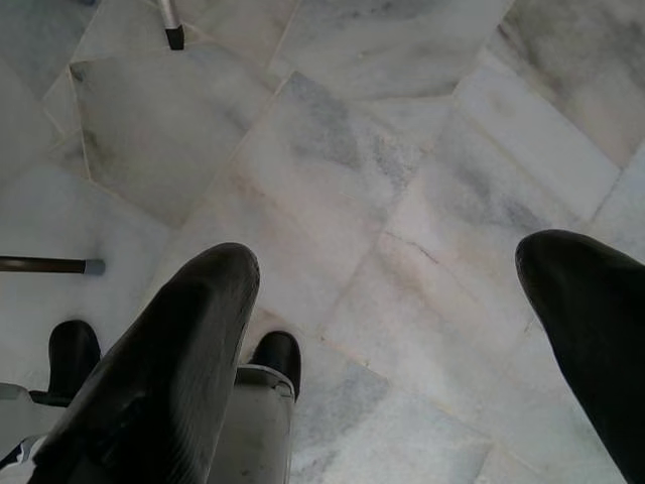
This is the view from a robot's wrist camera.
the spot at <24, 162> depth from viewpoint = 0.641 m.
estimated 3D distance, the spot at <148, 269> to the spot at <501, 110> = 0.631 m.
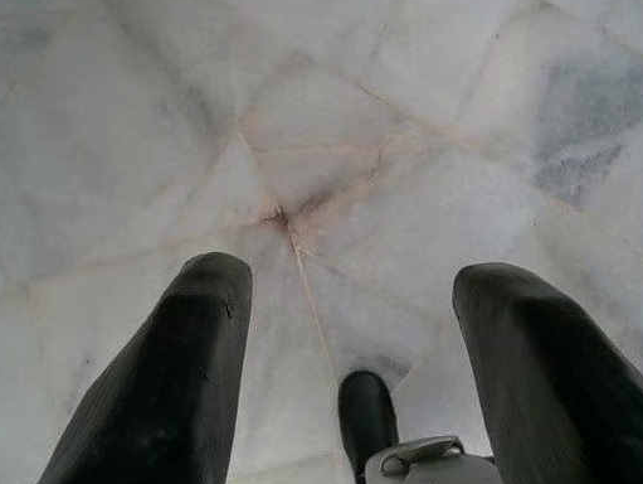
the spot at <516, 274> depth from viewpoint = 0.088 m.
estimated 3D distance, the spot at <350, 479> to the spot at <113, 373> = 0.642 m.
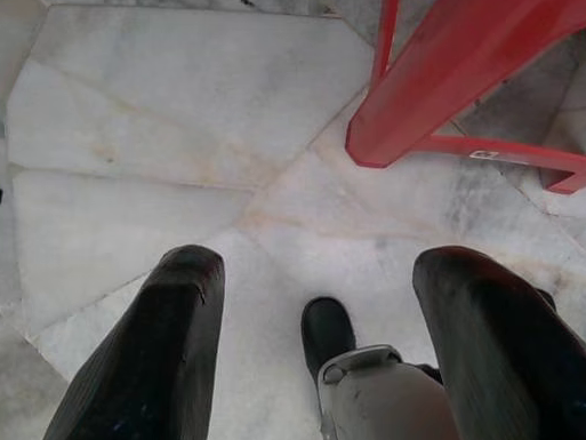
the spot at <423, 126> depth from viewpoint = 0.478 m.
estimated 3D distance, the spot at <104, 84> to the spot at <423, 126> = 0.455 m.
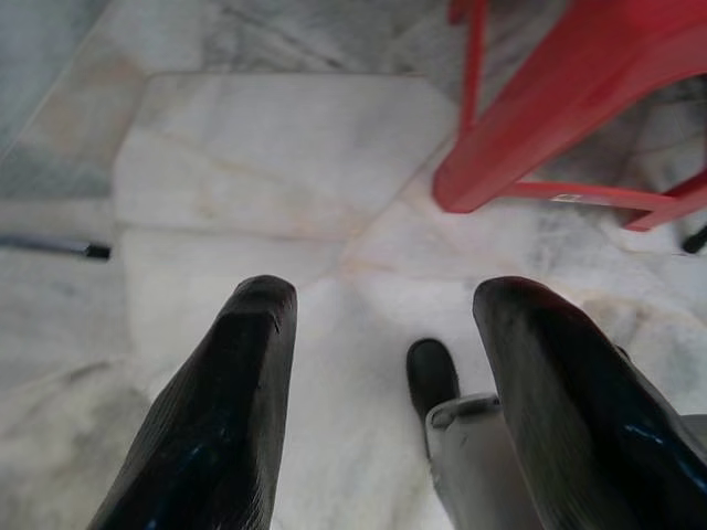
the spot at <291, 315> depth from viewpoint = 0.094 m.
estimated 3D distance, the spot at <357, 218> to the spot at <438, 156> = 0.154 m.
